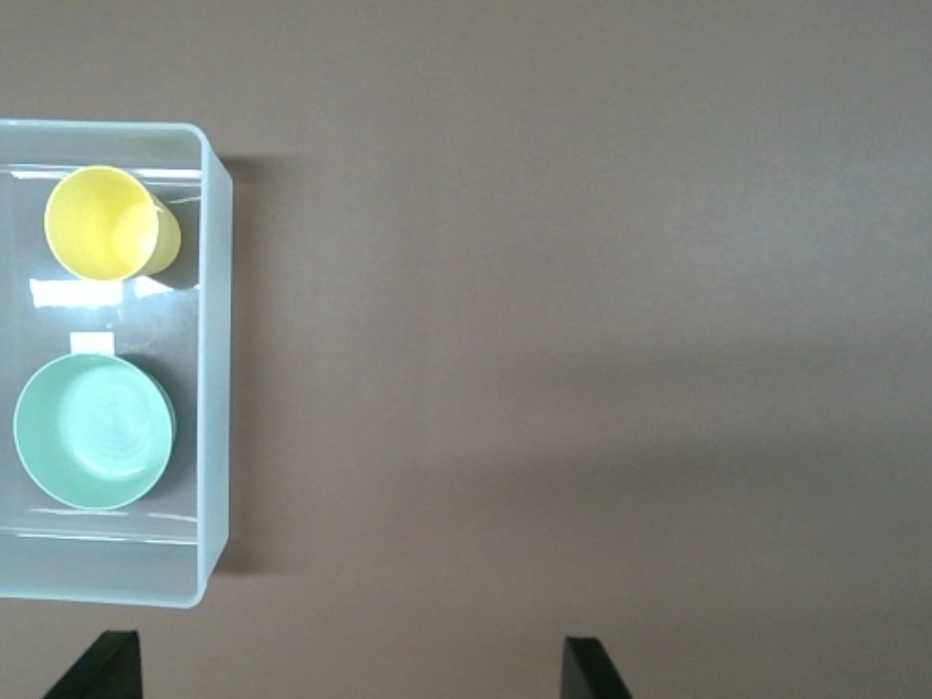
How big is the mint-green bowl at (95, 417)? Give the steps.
Physical span ≈ 12.1 cm
Opposite edges: (94, 355), (94, 508)
Apparent span = 508 - 355 = 153 px
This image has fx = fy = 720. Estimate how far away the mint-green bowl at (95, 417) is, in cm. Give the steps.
Depth = focal length * physical span / apparent span = 720 * 12.1 / 153 = 56.9 cm
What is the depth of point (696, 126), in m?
0.54
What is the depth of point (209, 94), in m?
0.54
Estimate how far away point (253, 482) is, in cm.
58.2
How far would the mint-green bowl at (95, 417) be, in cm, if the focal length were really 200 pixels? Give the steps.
Depth = focal length * physical span / apparent span = 200 * 12.1 / 153 = 15.8 cm
